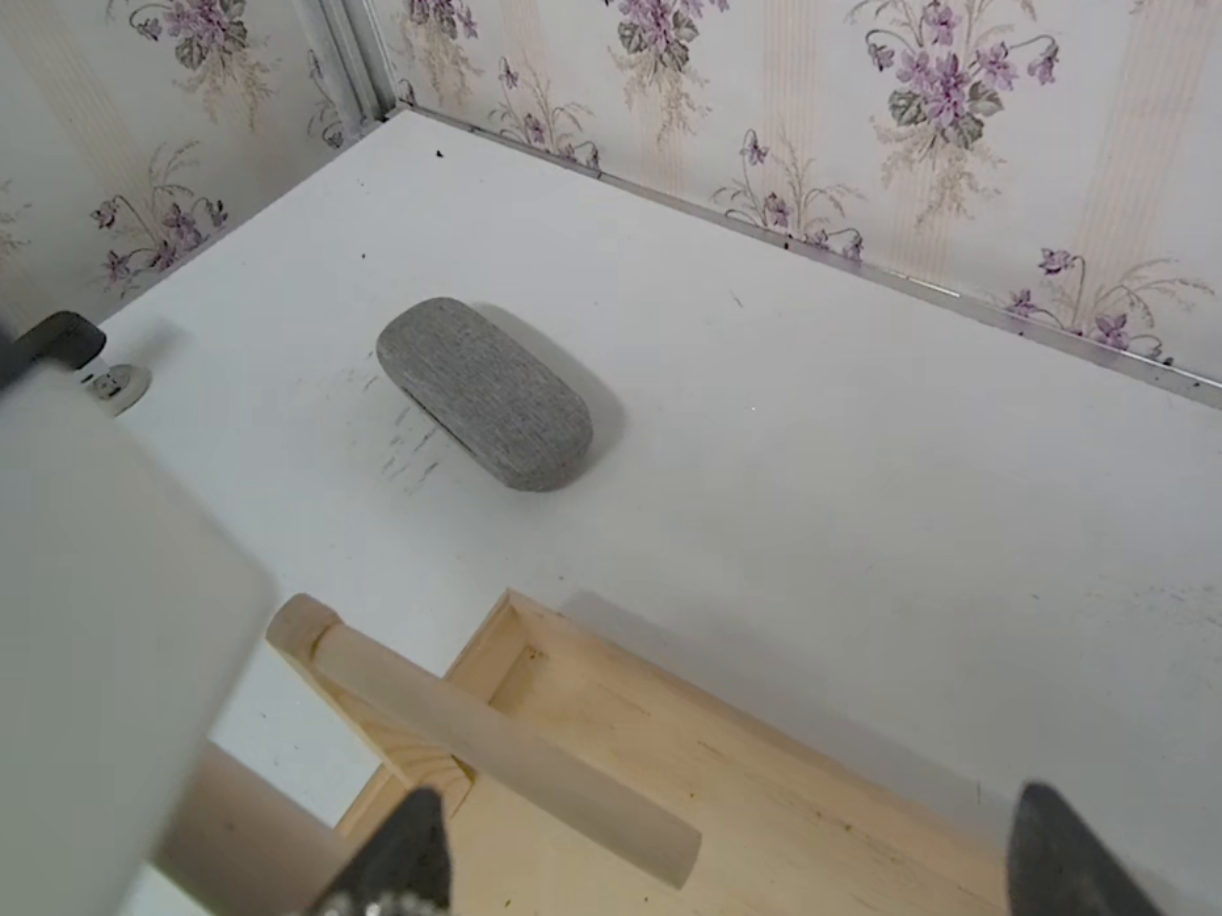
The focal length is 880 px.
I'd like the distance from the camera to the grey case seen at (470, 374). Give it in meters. Around 0.508 m
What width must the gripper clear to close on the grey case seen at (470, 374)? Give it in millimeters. Around 60 mm
